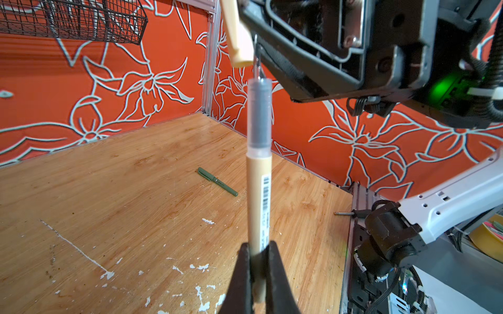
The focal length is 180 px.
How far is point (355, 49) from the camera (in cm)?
10.0
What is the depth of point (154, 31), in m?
0.559
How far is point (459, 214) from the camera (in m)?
0.282
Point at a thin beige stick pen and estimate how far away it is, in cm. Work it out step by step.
Pixel: (259, 156)
Edges: (247, 180), (270, 180)
Apparent size = 270 - 247 = 23 px
Real size ≈ 1.0 cm
Distance = focal length × real size / apparent size = 180 × 1.0 / 23 = 7.8 cm
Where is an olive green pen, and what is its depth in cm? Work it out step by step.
Pixel: (201, 171)
Edges: (197, 169), (238, 194)
Apparent size = √((238 - 197)² + (194 - 169)²) = 48 px
Real size ≈ 13.7 cm
Distance = focal length × real size / apparent size = 180 × 13.7 / 48 = 51.4 cm
